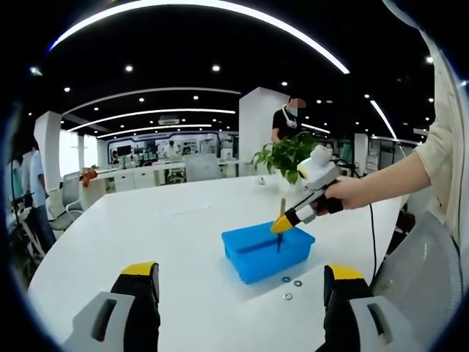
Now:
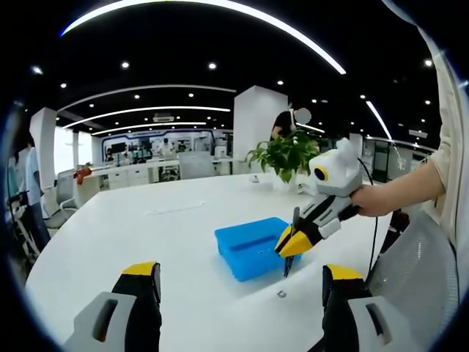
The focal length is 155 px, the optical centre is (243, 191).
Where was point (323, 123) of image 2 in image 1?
[328, 124]
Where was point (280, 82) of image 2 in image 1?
[284, 83]
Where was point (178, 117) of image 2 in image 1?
[183, 120]
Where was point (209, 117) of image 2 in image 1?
[214, 119]
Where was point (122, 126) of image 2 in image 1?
[127, 129]
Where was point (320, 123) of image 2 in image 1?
[325, 124]
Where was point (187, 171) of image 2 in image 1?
[193, 173]
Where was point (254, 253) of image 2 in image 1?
[261, 255]
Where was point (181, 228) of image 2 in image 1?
[188, 231]
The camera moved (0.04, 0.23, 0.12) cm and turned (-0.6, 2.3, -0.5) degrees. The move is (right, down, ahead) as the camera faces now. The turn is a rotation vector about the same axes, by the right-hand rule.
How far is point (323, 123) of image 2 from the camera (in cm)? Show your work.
In image 1: (328, 124)
Lens distortion: too large to triangulate
Estimated depth ≈ 442.4 cm
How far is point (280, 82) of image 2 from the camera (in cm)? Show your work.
In image 1: (284, 83)
Lens distortion: too large to triangulate
Estimated depth ≈ 277.3 cm
